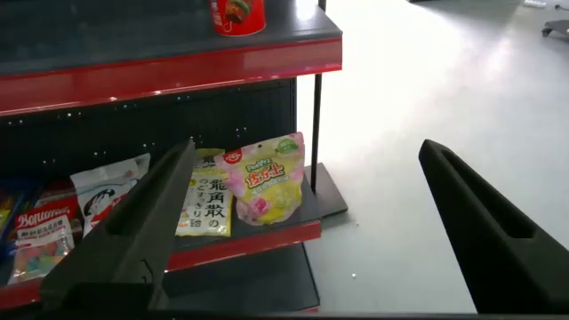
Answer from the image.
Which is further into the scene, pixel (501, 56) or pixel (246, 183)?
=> pixel (501, 56)
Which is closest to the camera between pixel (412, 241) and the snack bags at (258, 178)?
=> snack bags at (258, 178)
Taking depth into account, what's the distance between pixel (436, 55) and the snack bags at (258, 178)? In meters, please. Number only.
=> 2.40
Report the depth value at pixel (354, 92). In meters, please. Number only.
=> 2.03
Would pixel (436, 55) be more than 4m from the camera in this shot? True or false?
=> false
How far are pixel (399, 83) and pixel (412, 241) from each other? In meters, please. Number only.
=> 1.27
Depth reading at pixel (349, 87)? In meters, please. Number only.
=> 2.07
